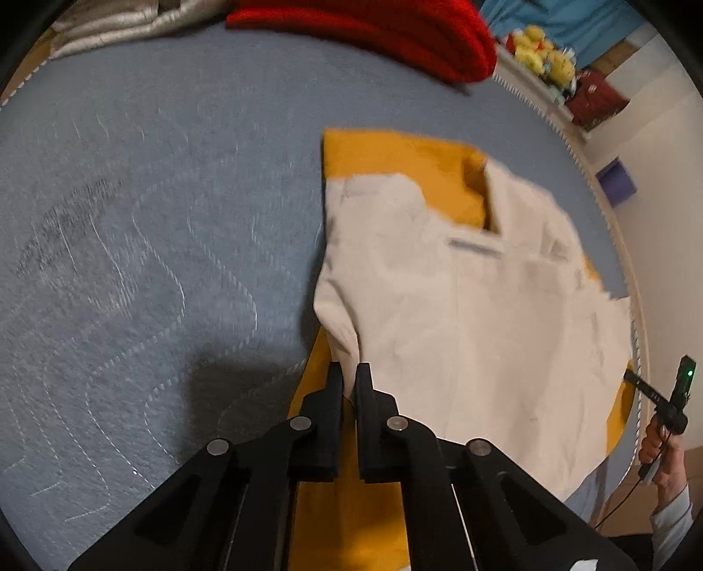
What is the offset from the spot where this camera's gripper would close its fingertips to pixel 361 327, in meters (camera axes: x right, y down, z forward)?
(0.006, -0.020, 0.003)

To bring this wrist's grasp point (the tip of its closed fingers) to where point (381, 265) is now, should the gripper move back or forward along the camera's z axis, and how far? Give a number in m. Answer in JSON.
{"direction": "forward", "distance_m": 0.023}

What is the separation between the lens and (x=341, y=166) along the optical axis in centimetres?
22.1

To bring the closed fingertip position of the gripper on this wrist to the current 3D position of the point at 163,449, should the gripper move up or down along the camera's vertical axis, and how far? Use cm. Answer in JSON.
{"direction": "down", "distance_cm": 6.6}

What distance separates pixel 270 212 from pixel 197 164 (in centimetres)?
9.0

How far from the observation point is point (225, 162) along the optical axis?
0.206 metres

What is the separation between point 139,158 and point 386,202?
238 millimetres

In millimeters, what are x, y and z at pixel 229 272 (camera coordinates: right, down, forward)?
(-88, -18, 182)

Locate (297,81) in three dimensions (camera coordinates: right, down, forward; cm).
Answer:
(-7.5, -30.6, 28.5)

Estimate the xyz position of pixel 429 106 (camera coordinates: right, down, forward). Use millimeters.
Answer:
(141, -341, 380)

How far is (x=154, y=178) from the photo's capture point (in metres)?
0.175

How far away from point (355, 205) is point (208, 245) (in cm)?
11.3

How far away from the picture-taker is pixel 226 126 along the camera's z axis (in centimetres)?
21.9

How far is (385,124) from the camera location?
0.308 m

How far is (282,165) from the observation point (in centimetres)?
22.8

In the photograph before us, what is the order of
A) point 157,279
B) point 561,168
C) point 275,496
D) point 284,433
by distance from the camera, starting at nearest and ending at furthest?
point 275,496, point 284,433, point 157,279, point 561,168

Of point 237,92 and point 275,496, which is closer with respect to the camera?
point 275,496

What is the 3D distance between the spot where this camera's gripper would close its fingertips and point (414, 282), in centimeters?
6.7

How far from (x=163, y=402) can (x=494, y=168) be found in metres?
0.375

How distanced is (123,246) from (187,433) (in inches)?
5.81

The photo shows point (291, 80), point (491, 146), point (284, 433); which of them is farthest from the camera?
point (491, 146)

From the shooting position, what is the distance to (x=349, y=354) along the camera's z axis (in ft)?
0.399

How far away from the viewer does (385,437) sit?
2.85 inches

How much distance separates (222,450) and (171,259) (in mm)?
159

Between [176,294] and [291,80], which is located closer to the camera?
[176,294]

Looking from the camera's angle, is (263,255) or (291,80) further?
(291,80)

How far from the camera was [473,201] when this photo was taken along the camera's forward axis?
9.38 inches
